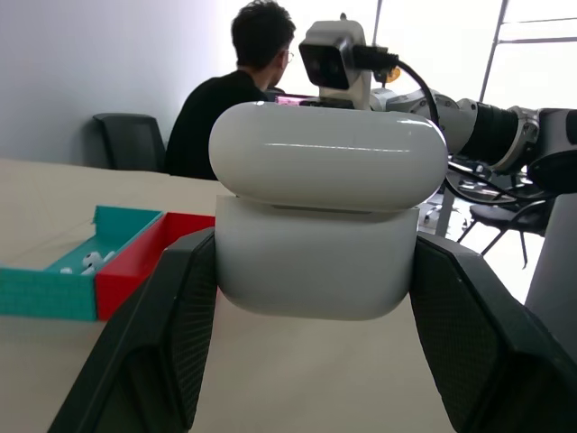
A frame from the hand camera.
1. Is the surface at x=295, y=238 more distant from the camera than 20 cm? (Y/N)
N
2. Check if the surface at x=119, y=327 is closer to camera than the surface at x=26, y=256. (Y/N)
Y
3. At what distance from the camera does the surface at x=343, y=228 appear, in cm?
8 cm
